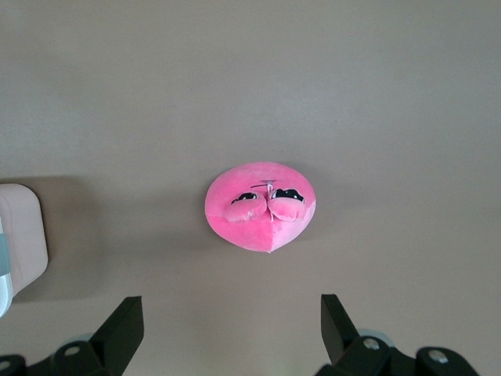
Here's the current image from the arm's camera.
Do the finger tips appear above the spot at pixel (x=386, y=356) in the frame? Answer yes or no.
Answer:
Yes.
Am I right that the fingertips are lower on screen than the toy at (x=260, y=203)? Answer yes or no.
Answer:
Yes.
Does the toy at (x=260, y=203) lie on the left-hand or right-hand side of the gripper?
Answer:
right
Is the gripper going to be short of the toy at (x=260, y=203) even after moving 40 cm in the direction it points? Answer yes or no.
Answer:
No.
